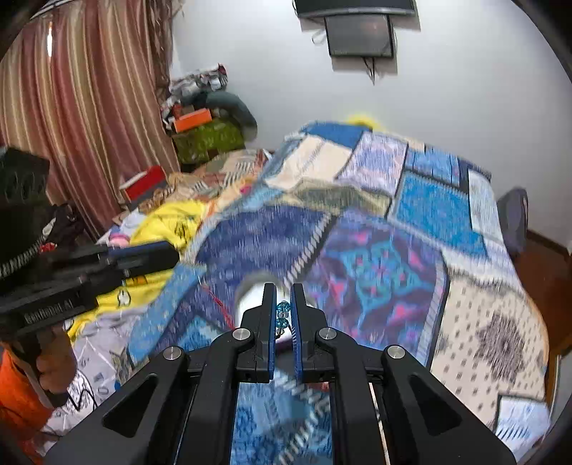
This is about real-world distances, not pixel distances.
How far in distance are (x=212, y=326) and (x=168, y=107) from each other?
6.605 feet

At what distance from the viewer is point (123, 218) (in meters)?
1.105

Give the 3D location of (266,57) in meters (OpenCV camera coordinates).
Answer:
(-0.095, -1.329, 1.233)

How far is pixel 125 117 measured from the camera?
4.310ft

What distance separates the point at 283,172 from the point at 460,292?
1.730 ft

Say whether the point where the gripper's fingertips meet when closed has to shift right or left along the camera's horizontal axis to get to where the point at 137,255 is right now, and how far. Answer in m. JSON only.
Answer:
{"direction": "left", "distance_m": 0.092}

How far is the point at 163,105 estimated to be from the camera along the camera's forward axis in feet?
5.185

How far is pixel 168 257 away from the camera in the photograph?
0.444 feet

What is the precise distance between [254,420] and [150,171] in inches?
52.65

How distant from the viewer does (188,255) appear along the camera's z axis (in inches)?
16.94

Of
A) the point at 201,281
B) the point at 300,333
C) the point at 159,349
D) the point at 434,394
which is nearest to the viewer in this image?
the point at 434,394

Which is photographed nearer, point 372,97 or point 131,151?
point 372,97

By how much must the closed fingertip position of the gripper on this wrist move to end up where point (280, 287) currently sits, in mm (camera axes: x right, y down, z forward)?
(0, 27, 145)

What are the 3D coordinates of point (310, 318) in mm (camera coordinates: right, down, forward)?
(13, 35, 90)

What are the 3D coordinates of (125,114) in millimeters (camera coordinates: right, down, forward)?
(-1287, -1026, 1300)

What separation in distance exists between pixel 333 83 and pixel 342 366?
156.2 centimetres

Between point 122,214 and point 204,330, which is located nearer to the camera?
point 204,330

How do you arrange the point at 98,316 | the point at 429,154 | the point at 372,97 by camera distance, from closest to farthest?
the point at 98,316 → the point at 429,154 → the point at 372,97

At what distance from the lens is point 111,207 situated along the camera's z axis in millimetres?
1374

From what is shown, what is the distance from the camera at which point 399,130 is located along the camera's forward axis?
114.2 centimetres

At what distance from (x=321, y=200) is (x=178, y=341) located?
35.0 cm

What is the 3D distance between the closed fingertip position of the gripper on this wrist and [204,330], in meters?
0.172

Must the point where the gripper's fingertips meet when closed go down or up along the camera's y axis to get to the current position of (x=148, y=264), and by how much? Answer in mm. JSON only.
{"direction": "up", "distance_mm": 18}

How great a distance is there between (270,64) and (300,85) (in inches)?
11.76

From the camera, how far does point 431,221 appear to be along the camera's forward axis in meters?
0.423

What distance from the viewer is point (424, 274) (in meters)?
0.257

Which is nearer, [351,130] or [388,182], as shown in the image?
[388,182]
